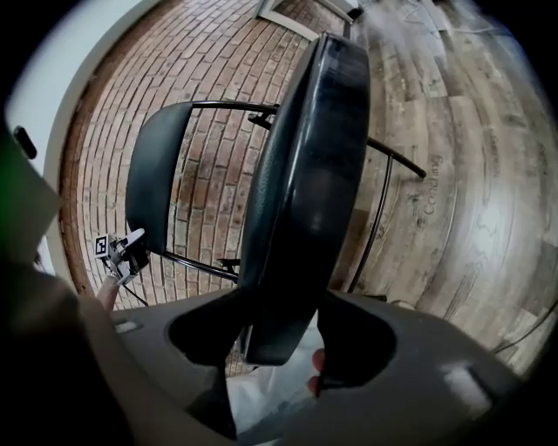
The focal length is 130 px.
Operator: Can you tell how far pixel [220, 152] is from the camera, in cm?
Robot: 47.8 cm.
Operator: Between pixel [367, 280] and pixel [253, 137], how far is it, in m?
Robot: 0.753 m.
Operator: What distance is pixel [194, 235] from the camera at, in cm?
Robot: 51.7 cm.
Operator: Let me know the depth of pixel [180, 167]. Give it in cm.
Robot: 42.9 cm.
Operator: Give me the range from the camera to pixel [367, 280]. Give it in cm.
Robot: 43.9 cm.
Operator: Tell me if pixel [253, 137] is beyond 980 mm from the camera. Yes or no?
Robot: No.
